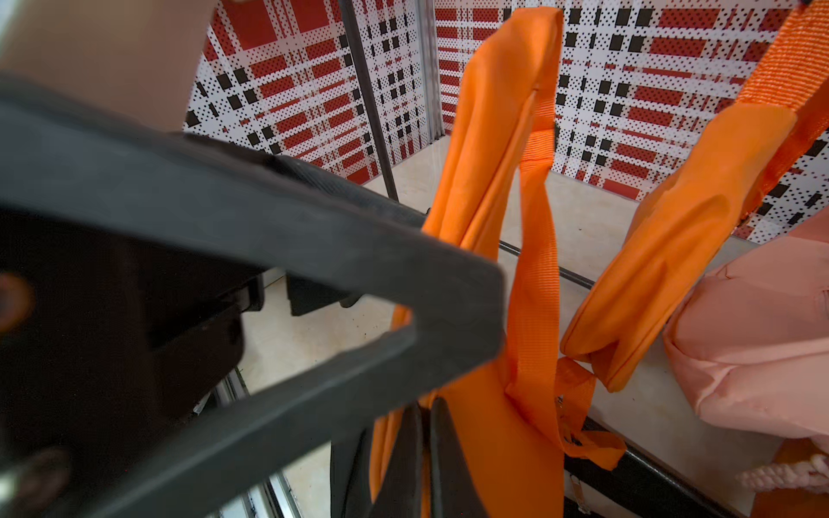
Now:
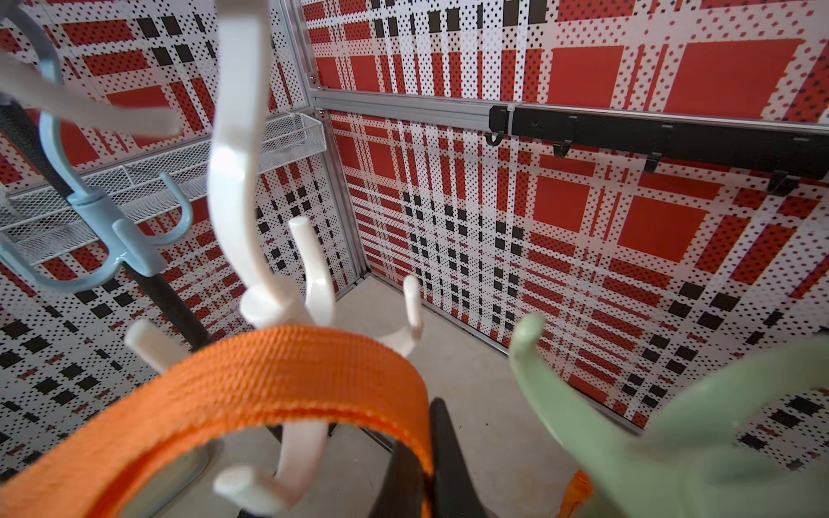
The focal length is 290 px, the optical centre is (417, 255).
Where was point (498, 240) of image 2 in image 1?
[615, 38]
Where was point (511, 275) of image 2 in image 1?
[620, 85]
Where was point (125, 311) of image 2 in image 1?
[251, 110]
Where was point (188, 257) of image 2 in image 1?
[299, 69]
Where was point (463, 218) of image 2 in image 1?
[575, 21]
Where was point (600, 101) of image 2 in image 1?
out of view
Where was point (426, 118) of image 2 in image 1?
out of view
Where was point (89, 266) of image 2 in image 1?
[226, 50]
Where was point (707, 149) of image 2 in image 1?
out of view
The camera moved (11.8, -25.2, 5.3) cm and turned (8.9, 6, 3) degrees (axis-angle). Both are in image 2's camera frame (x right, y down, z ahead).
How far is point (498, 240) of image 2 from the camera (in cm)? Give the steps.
Same point in image 1: (615, 38)
Lens distortion: small, but non-square pixels can throw off triangulation
Depth by eye ~ 52.1 cm
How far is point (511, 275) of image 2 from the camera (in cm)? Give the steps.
Same point in image 1: (620, 85)
Lens distortion: small, but non-square pixels can throw off triangulation
Depth by eye ~ 54.8 cm
